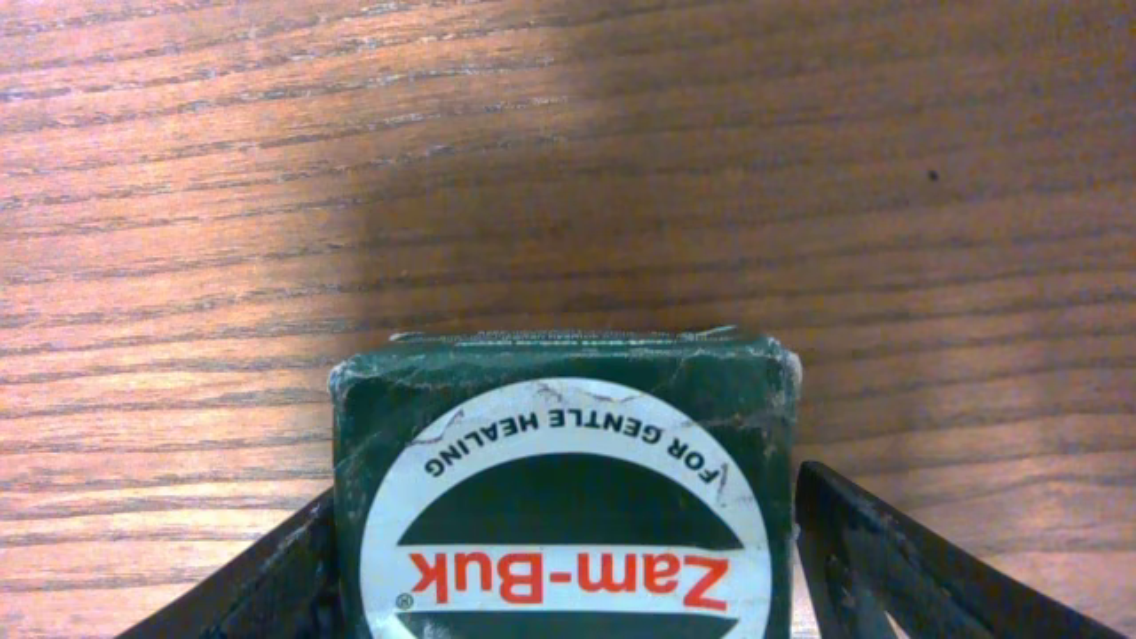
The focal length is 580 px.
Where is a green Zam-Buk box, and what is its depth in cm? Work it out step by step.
Location: (561, 460)
Edge pixels: (336, 484), (788, 484)
Size in the image = 788 - 336 = 452 px
Physical size ≈ 5.7 cm
Distance = focal length · physical size / size in the image = 580 · 5.7 / 452 = 7.3 cm
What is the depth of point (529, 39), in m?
0.097
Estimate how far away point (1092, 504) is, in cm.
9.9
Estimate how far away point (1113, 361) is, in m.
0.098
